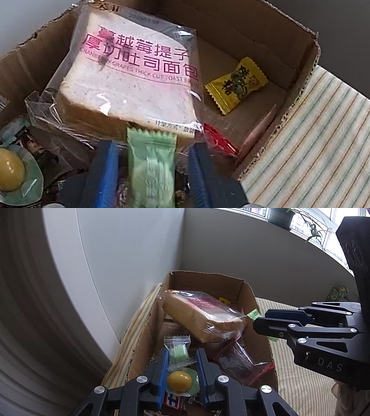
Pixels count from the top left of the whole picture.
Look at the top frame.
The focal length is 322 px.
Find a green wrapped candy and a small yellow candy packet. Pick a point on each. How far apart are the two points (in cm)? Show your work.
Green wrapped candy: at (151, 183), depth ≈ 11.8 cm
Small yellow candy packet: at (236, 84), depth ≈ 24.2 cm
Gap across the image ≈ 7.4 cm
Depth gap = 24.2 - 11.8 = 12.4 cm
Distance = √(gap across the image² + depth gap²) = √(7.4² + 12.4²) = 14.4 cm
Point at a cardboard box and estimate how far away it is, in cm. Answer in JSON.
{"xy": [283, 32], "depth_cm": 22.5}
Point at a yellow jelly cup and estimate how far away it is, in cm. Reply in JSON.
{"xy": [4, 164], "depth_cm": 18.2}
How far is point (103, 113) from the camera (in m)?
0.16
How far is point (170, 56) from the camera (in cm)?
20.9
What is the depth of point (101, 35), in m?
0.20
